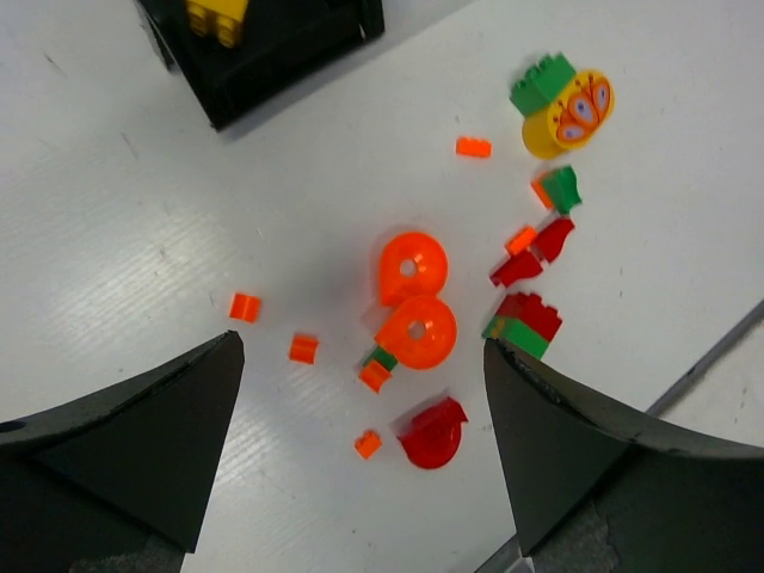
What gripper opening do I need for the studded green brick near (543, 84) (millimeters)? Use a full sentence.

The studded green brick near (543, 84) has a width of 27 millimeters.

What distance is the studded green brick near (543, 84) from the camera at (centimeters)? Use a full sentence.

The studded green brick near (543, 84) is at a depth of 31.4 centimeters.

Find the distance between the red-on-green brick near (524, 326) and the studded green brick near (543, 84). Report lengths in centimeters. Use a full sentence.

A string stretched from the red-on-green brick near (524, 326) to the studded green brick near (543, 84) would measure 16.4 centimeters.

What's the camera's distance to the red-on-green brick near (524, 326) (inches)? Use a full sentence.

The red-on-green brick near (524, 326) has a depth from the camera of 12.4 inches.

